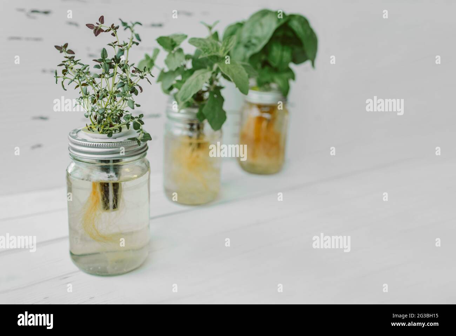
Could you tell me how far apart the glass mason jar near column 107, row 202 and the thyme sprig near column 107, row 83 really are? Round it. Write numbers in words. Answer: Five inches
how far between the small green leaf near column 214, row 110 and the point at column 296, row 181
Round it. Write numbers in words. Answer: Nine inches
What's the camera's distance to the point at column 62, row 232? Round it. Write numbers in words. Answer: Thirty inches
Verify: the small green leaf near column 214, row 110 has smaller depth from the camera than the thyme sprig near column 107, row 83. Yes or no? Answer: No
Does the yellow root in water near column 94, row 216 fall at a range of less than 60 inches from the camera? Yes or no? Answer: Yes
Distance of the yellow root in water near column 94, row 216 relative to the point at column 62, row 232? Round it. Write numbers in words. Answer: Five inches
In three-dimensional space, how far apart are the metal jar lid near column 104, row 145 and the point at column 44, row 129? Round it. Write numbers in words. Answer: Nine inches
